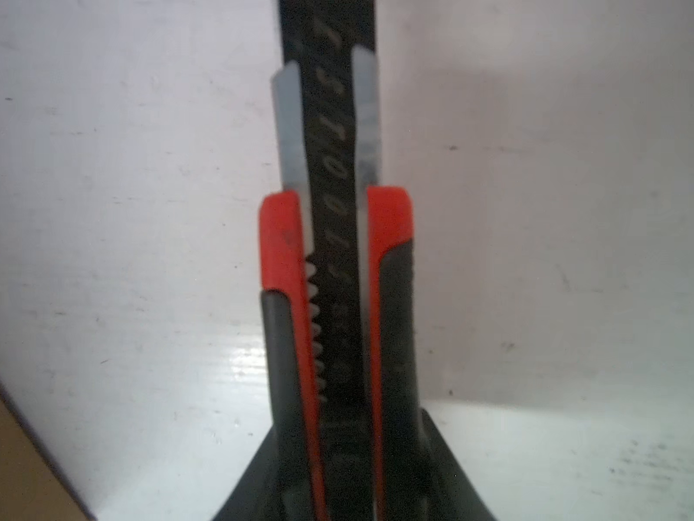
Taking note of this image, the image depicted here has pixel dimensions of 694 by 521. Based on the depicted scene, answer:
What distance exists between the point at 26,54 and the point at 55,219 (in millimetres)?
49

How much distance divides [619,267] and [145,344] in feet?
0.538

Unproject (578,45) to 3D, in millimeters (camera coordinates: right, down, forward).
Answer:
(61, -53, 75)

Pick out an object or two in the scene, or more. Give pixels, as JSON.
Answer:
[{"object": "red-and-black utility knife", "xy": [334, 270]}]

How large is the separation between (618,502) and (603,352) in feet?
0.196

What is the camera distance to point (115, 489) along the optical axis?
0.135 metres

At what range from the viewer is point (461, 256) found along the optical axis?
0.090 metres

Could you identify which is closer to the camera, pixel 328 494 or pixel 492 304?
pixel 328 494

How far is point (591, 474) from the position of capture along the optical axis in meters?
0.104

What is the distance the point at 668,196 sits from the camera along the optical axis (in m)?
0.080

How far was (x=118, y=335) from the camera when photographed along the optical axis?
11.4 centimetres

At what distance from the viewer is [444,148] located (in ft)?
0.277

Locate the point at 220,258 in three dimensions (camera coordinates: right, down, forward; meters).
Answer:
(-0.043, -0.001, 0.101)

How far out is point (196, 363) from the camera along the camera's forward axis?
0.113 m

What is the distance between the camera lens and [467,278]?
92mm

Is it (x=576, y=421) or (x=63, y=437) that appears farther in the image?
(x=63, y=437)

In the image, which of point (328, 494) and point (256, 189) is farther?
point (256, 189)
